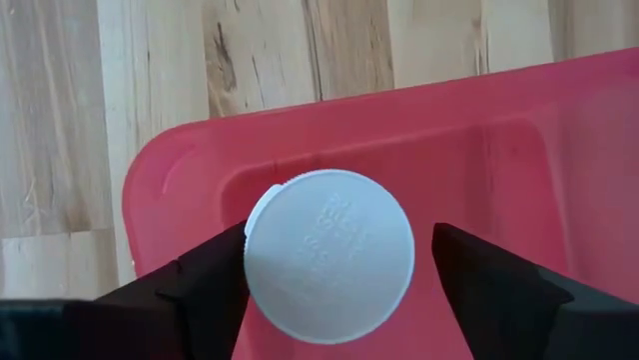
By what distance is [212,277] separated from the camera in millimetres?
72

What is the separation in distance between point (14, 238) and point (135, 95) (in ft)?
0.256

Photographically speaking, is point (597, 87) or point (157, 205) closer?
point (157, 205)

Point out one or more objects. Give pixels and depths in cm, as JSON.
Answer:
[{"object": "white-capped orange pill bottle", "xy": [329, 254], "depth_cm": 8.4}, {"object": "white cap", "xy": [250, 235], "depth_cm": 8.2}]

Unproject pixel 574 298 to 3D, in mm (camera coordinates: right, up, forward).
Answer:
(48, -22, 60)

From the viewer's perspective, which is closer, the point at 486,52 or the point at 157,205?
the point at 157,205

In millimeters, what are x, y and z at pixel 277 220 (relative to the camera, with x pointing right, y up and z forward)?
(-12, -10, 83)

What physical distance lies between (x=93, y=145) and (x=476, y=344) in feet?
0.529

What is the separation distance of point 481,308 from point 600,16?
186mm

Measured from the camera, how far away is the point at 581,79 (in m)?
0.170

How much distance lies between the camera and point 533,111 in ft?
0.544

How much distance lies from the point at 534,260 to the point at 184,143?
0.595 feet

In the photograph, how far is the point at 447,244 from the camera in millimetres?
97

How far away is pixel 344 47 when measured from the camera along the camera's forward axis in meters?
0.154

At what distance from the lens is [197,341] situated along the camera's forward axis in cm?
6.6

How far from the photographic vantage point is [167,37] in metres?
0.144

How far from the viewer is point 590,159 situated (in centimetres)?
17.0
